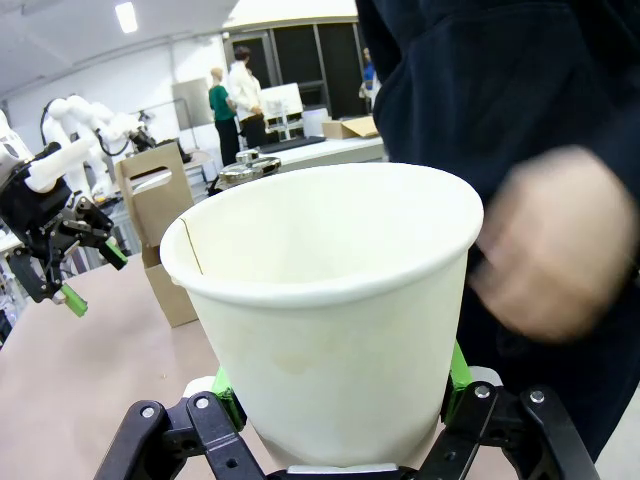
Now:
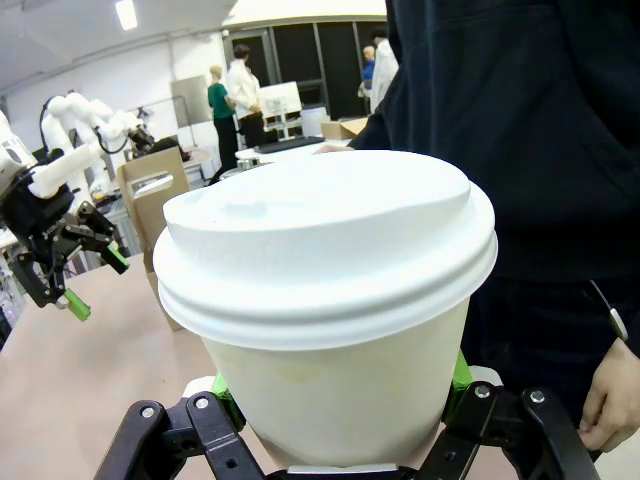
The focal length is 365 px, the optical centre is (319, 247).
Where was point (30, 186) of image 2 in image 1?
[27, 180]
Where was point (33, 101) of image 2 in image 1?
[34, 105]
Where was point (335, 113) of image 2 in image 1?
[336, 113]
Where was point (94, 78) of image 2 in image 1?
[95, 81]
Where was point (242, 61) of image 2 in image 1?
[243, 63]
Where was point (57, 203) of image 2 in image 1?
[54, 198]
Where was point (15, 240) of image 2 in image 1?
[16, 242]
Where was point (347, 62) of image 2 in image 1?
[348, 63]
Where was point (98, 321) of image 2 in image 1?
[97, 318]
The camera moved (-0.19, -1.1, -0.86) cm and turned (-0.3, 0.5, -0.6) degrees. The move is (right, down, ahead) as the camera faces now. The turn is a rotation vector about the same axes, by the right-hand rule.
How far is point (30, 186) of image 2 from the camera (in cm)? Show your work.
Match in image 1: (27, 180)
Lens distortion: too large to triangulate
Depth by eye ≈ 28.2 cm
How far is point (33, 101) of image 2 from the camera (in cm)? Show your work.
Match in image 1: (34, 105)
Lens distortion: too large to triangulate
Depth by eye ≈ 439.0 cm
